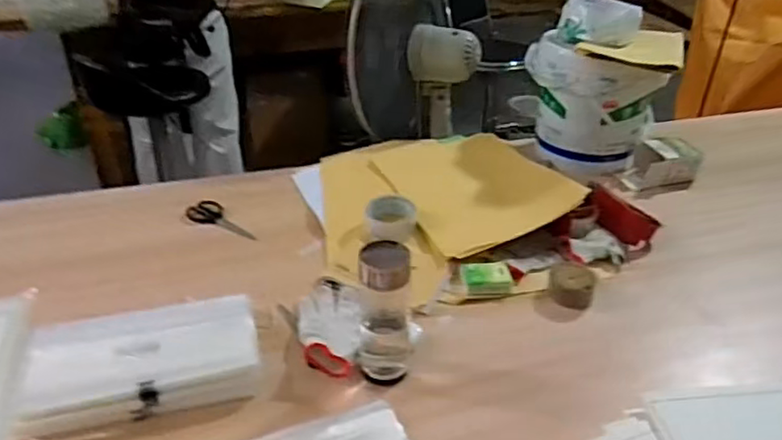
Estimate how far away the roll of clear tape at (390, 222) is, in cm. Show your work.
Endpoints: (364, 220), (416, 220)
Real size ≈ 9.2 cm
Size in the image = 416 − 364 = 52 px
Focal length ≈ 630 px
Distance = focal length × real size / size in the image = 630 × 9.2 / 52 = 111.5 cm
